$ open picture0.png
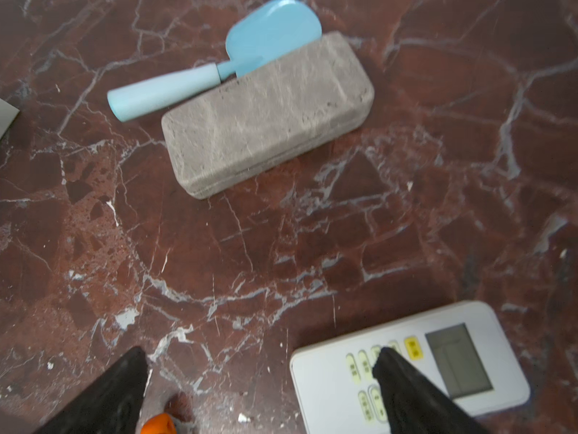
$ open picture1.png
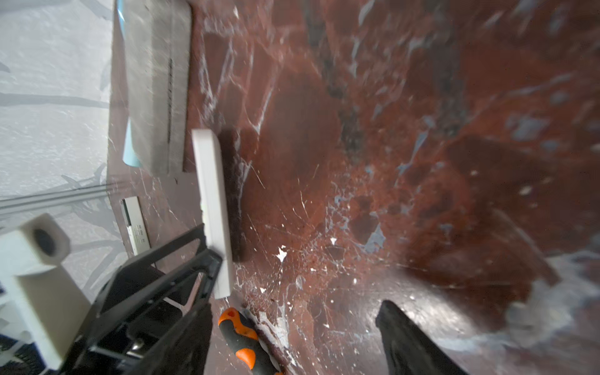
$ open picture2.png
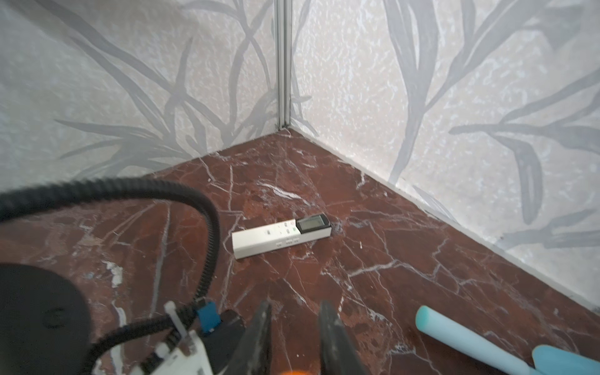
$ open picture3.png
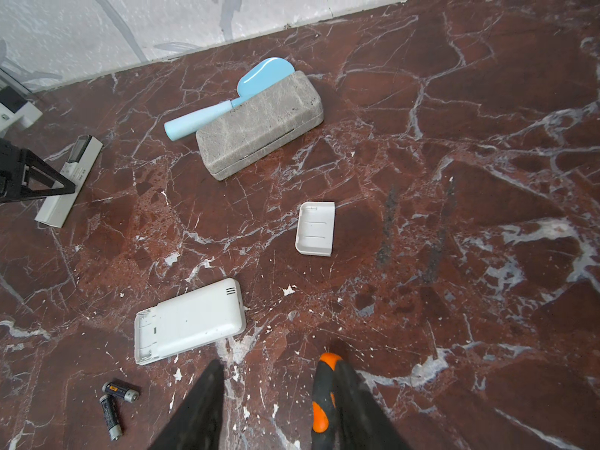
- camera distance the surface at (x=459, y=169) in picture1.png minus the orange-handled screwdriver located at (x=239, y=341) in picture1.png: -11.4 centimeters
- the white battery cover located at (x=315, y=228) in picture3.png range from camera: 27.6 centimeters
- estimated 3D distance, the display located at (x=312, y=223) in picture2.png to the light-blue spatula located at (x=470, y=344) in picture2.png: 21.6 centimeters
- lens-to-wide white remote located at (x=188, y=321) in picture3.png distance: 25.4 centimeters
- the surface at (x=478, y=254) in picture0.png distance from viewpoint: 19.3 centimeters
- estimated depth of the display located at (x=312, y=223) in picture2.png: 33.4 centimeters
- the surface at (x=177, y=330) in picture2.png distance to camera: 15.3 centimeters
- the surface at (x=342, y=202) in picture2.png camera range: 40.9 centimeters
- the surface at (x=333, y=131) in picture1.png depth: 11.5 centimeters
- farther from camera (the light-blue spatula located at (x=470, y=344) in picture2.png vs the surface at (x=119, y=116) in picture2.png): the surface at (x=119, y=116) in picture2.png
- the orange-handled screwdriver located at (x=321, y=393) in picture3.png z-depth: 20.5 centimeters
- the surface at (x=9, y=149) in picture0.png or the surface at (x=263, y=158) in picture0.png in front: the surface at (x=263, y=158) in picture0.png
